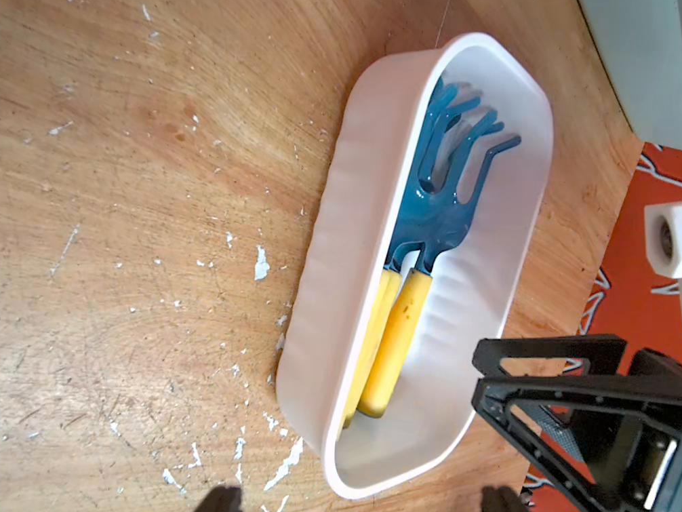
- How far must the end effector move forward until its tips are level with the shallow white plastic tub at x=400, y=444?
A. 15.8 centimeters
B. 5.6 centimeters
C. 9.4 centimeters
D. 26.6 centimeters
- A. 15.8 centimeters
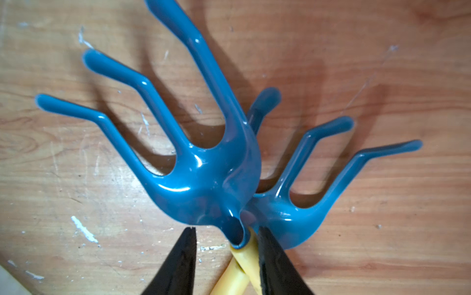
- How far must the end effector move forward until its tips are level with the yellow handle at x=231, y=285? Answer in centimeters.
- 0.9 centimeters
